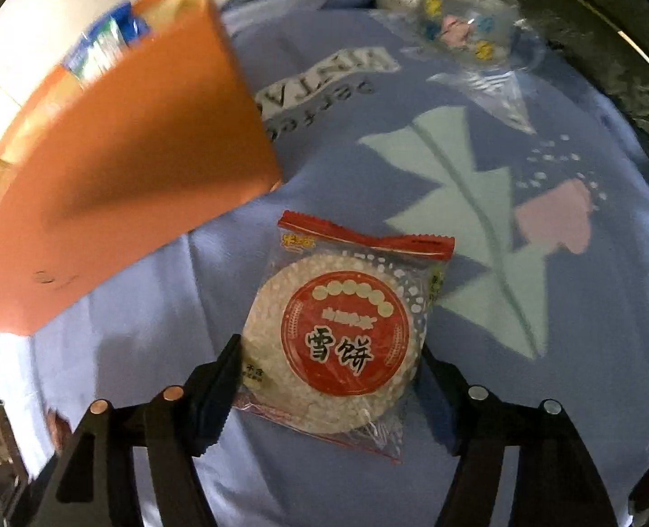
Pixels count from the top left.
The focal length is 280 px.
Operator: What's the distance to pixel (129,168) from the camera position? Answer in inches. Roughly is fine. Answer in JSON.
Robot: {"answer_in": 4}
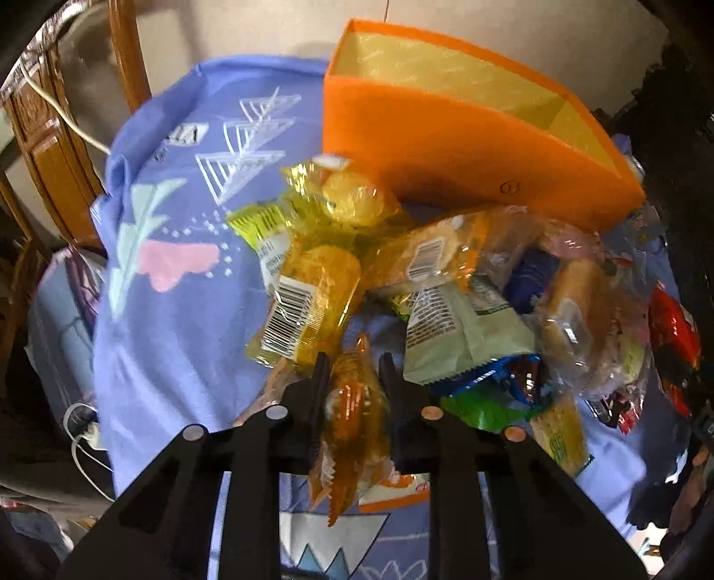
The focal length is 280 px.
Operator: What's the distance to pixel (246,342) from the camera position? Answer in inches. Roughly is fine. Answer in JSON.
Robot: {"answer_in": 7}
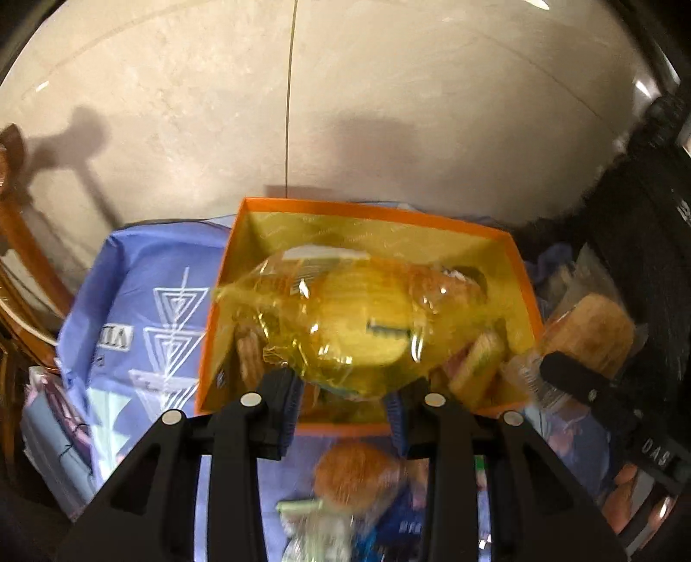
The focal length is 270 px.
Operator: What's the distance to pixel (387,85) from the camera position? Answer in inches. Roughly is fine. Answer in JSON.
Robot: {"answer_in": 9}
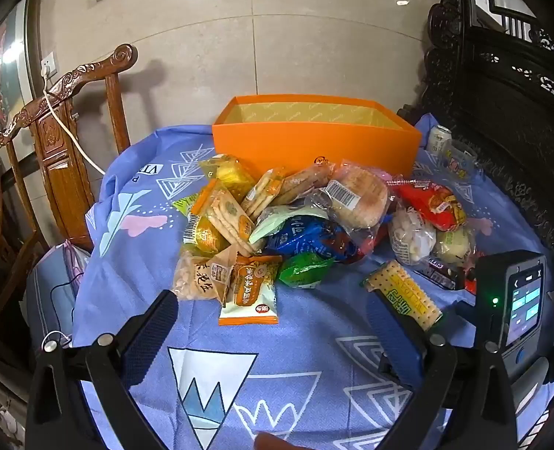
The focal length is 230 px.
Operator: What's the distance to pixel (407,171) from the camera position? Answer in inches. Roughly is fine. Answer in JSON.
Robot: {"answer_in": 13}
